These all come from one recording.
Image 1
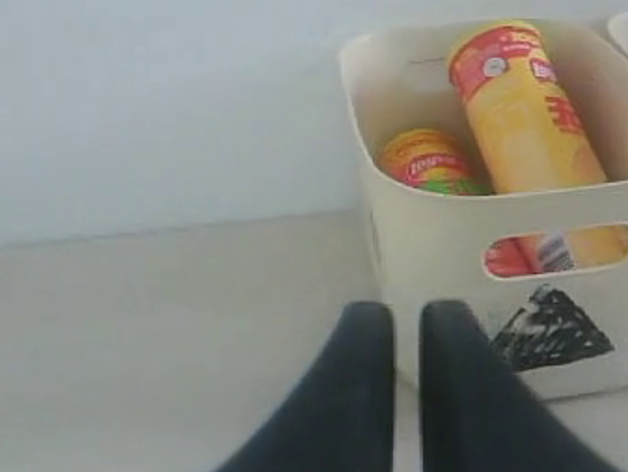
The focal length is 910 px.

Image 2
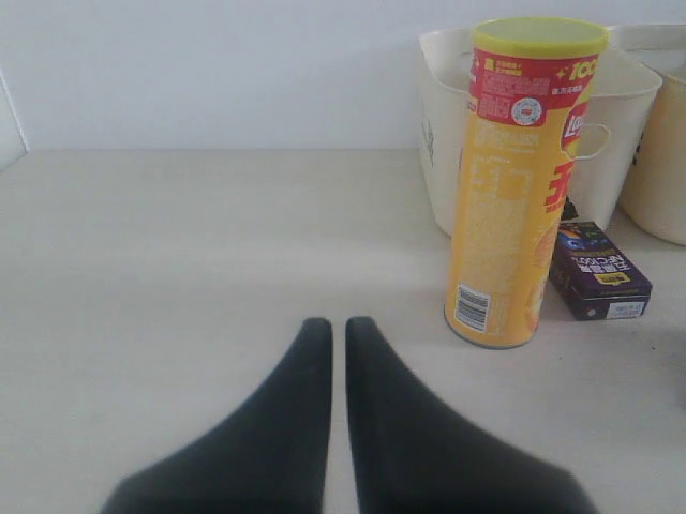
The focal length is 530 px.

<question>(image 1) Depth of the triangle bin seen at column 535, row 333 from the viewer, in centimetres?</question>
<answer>47</answer>
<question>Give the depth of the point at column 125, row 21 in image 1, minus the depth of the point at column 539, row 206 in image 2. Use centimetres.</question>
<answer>31</answer>
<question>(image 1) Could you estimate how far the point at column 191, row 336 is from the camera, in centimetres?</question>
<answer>60</answer>
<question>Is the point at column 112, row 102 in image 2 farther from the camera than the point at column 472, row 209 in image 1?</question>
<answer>Yep.</answer>
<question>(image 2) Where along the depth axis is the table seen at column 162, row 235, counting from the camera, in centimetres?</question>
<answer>51</answer>
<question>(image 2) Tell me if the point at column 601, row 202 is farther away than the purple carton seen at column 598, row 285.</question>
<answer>Yep.</answer>
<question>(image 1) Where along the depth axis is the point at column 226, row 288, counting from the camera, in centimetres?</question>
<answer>64</answer>
